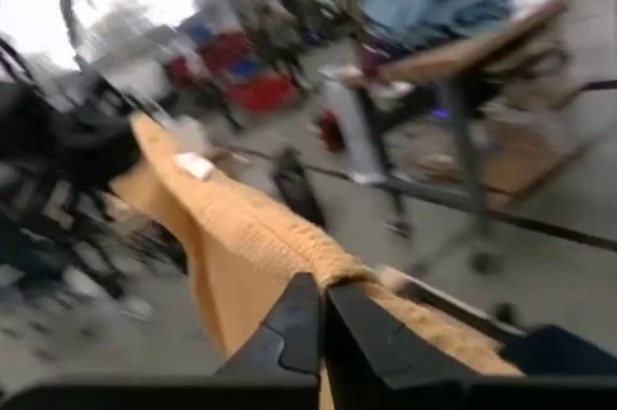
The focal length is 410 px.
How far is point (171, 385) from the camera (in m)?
0.034
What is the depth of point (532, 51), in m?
2.252
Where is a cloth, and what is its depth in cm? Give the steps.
Location: (417, 24)
Endpoints: (369, 25), (497, 25)
Apparent span = 497 − 369 = 128 px
Real span ≈ 48.9 cm
Distance = focal length × real span / apparent span = 410 × 48.9 / 128 = 156.6 cm
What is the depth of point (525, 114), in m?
2.027
